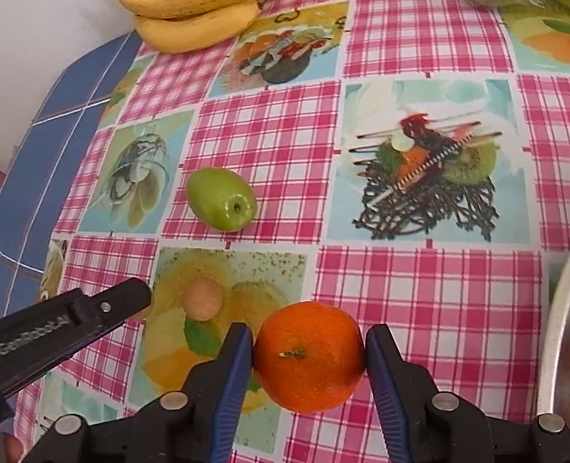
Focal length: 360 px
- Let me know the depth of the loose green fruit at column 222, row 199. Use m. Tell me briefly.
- That's 0.21m.
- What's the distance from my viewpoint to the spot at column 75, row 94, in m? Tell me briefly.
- Maybe 0.47m.
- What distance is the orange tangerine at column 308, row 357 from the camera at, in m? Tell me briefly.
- Estimated at 0.11m.
